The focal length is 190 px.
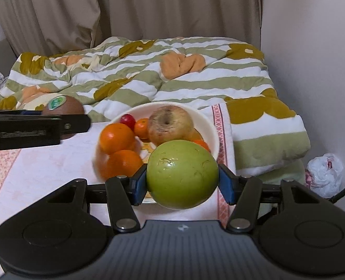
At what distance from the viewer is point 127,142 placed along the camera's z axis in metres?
0.296

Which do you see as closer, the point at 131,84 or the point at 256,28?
the point at 131,84

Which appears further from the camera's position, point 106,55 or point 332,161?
point 106,55

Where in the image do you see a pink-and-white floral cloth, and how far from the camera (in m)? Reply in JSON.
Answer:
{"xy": [50, 167], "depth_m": 0.329}

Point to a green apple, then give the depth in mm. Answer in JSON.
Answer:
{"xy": [182, 175], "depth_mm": 111}

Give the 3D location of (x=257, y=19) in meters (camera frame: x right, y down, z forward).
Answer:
(0.553, -0.774, 0.994)

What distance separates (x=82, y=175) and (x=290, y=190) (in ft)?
1.041

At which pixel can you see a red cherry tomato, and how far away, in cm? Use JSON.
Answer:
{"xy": [128, 119], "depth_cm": 33.5}

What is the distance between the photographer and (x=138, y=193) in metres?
0.103

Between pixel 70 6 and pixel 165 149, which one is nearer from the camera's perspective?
pixel 165 149

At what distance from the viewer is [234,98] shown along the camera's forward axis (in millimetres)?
674

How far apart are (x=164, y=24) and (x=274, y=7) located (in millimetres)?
781

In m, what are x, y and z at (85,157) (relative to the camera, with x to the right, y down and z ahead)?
(-0.162, 0.035, 0.337)

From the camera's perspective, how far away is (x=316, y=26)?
47.5 centimetres

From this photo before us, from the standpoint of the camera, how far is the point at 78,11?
1013 millimetres

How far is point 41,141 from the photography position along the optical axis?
0.362ft

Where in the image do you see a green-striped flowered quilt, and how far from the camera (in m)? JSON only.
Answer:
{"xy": [140, 73], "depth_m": 0.789}

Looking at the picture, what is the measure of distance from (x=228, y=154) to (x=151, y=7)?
4.181 ft

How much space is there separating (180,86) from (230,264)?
2.571 ft

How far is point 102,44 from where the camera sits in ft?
3.901

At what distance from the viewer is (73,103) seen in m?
0.187

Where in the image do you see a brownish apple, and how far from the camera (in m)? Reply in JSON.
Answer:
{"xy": [171, 124], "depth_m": 0.279}

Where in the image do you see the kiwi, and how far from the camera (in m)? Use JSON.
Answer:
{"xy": [61, 106], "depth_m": 0.180}
